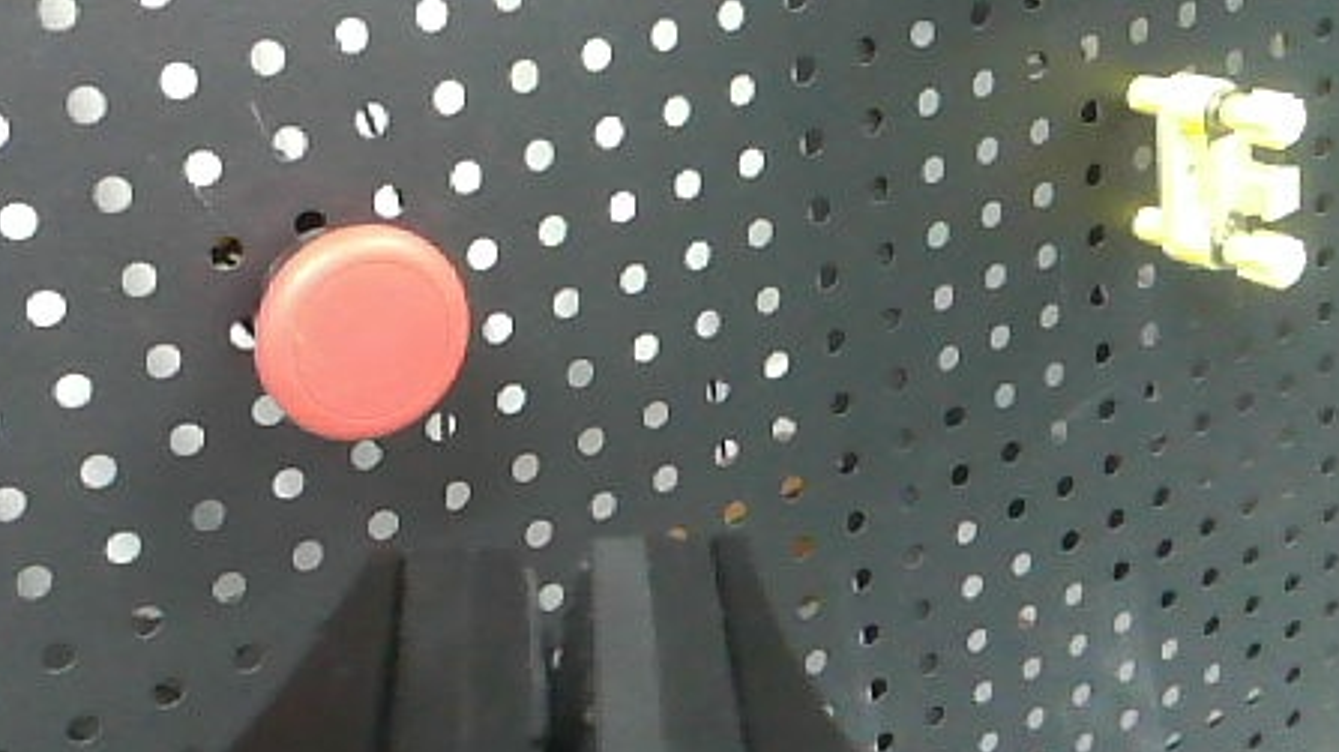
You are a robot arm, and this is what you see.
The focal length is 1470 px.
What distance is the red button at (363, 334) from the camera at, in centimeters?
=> Around 25.6 centimeters.
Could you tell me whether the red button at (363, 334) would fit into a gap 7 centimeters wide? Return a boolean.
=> true
